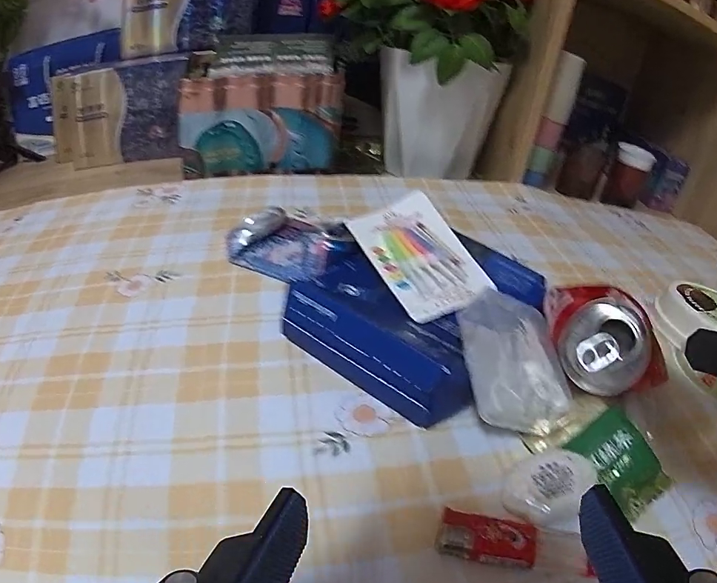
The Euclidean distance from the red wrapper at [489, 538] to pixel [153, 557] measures 0.16 metres.
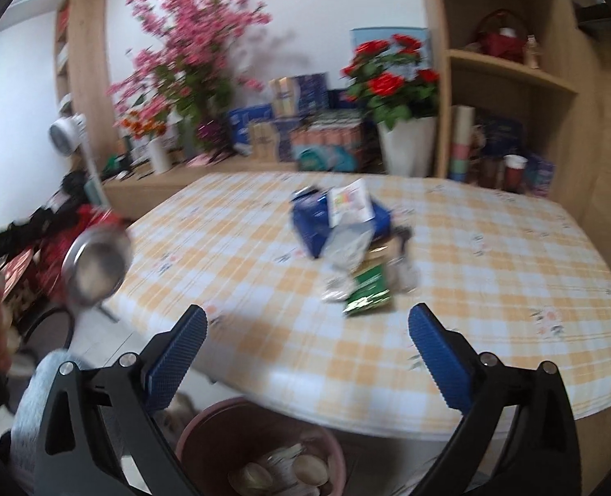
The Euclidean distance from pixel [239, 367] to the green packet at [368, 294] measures 0.17 metres.
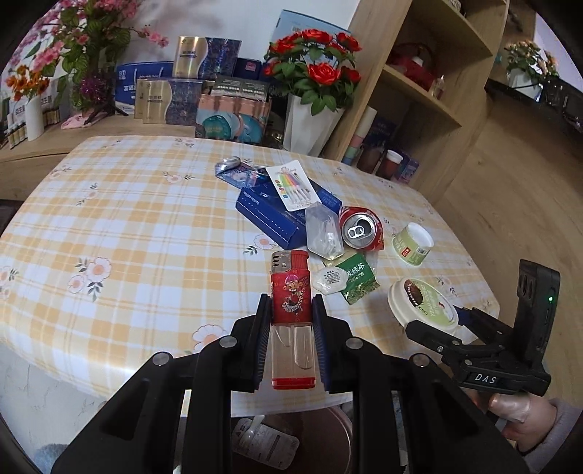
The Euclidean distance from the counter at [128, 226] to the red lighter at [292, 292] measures 0.28 metres.
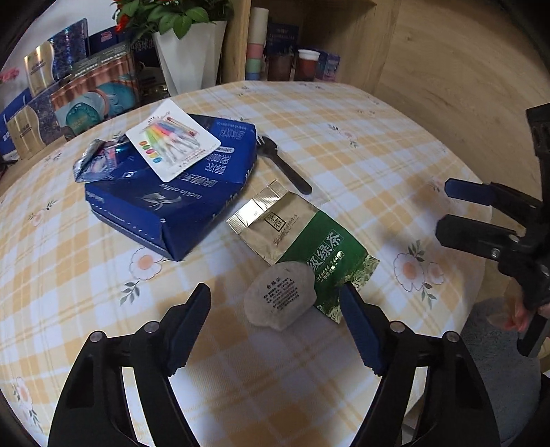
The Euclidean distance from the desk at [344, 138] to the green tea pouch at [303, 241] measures 0.22 metres.
